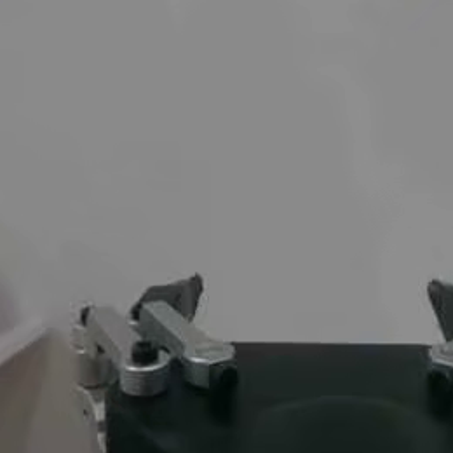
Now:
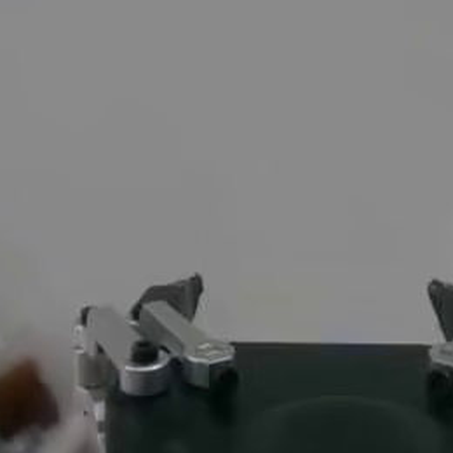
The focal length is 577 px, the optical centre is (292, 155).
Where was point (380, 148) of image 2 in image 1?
[356, 159]
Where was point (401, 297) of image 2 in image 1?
[338, 304]
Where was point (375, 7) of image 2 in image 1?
[387, 24]
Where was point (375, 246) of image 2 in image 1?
[327, 250]
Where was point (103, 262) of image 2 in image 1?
[57, 198]
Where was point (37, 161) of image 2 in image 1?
[16, 81]
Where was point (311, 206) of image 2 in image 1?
[275, 196]
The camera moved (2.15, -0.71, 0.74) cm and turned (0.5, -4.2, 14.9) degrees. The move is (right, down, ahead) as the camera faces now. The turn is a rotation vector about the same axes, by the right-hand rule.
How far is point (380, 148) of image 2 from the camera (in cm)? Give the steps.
In image 1: (356, 159)
Lens distortion: small
Corrected for the turn = (356, 159) rotated by (-0.5, 4.2, -14.9) degrees = (398, 142)
Parallax in x = 398 − 380 = 18 px
Pixels from centre = 398 − 292 = 106 px
Depth = (focal length × move right − pixels from centre × move ahead) ÷ parallax = (577 × 2.15 − 106 × 0.74) ÷ 18 = (1240.55 − 78.44) ÷ 18 = 1162.11 ÷ 18 = 64.6 cm
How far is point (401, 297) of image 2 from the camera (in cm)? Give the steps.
In image 1: (338, 304)
Lens distortion: small
Corrected for the turn = (338, 304) rotated by (-0.5, 4.2, -14.9) degrees = (419, 288)
Parallax in x = 419 − 401 = 18 px
Pixels from centre = 419 − 292 = 127 px
Depth = (focal length × move right − pixels from centre × move ahead) ÷ parallax = (577 × 2.15 − 127 × 0.74) ÷ 18 = (1240.55 − 93.98) ÷ 18 = 1146.57 ÷ 18 = 63.7 cm
